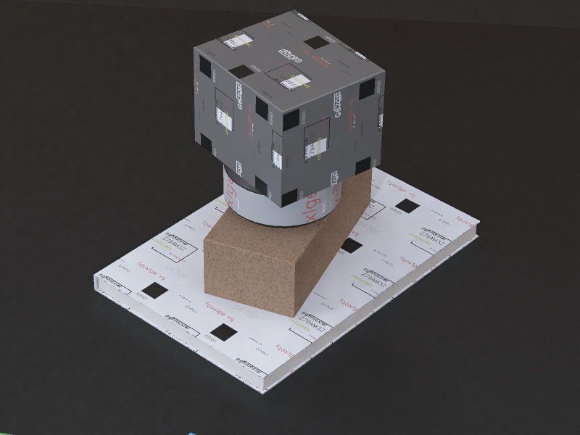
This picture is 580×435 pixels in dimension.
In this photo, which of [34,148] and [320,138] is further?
[34,148]

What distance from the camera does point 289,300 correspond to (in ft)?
4.204

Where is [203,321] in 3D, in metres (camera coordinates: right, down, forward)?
(-0.061, 0.074, 1.286)

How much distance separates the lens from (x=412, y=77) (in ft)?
5.177

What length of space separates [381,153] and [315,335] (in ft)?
0.835

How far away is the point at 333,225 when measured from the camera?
4.342ft

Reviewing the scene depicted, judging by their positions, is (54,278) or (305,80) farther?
(54,278)

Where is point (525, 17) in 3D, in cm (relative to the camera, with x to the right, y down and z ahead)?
(39.3, -33.2, 302.8)

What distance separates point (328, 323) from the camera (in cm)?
128.7

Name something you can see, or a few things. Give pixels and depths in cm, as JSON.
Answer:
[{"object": "box", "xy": [288, 106], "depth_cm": 120.9}]

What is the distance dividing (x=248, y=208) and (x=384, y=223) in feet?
0.459

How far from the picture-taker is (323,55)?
1.263 meters

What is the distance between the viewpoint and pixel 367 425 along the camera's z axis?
1.225 m

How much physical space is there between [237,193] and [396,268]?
5.42 inches

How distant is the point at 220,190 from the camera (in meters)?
1.439

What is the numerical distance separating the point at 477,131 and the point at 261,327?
0.326 meters

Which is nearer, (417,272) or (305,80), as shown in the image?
(305,80)

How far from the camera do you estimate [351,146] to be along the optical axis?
4.155 feet
